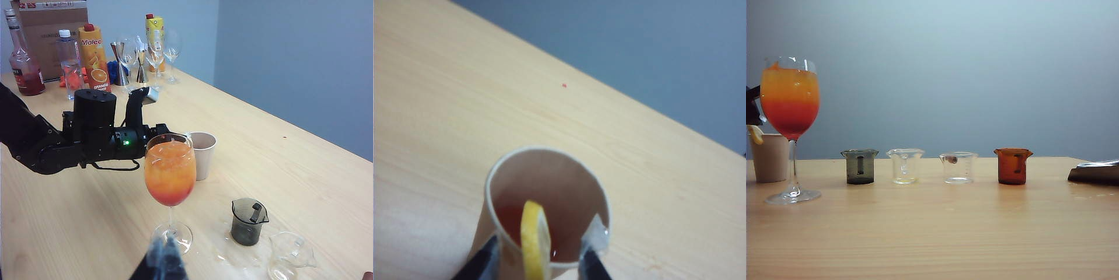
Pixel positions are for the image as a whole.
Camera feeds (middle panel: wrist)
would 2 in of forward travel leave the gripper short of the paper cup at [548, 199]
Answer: yes
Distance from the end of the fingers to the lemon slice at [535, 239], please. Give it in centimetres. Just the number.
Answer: 0.3
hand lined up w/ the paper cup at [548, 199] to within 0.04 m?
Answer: no
